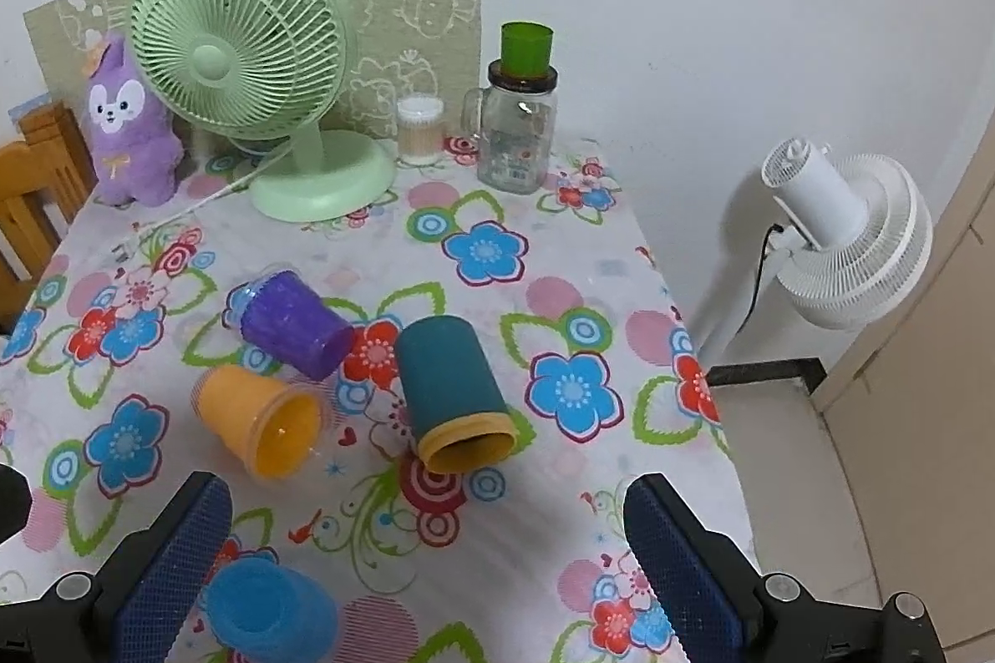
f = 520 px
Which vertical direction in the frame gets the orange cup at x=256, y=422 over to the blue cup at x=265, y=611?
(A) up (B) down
B
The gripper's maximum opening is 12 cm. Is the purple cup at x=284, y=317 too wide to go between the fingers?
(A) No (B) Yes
A
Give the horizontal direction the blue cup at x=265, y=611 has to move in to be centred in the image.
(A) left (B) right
B
